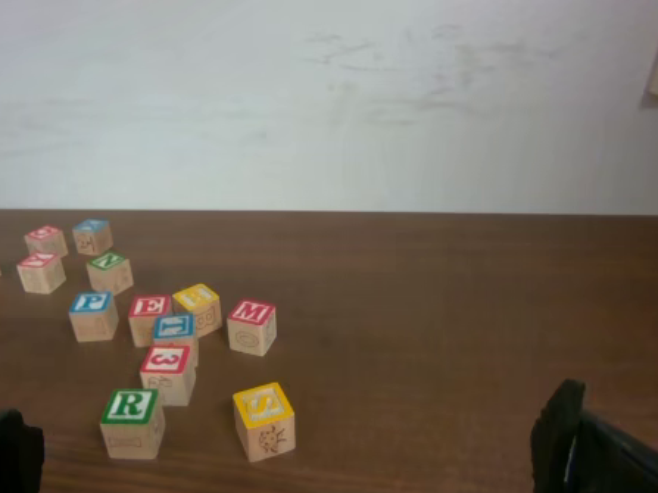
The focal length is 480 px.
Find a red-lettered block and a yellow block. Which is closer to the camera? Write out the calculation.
Red-lettered block: pixel (252, 318), depth ≈ 37.4 cm
Yellow block: pixel (264, 406), depth ≈ 29.2 cm
Compare the depths: 29.2 < 37.4
Closer to the camera: yellow block
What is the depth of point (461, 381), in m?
0.345
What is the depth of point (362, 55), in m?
0.530
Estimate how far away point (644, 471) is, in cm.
6.7
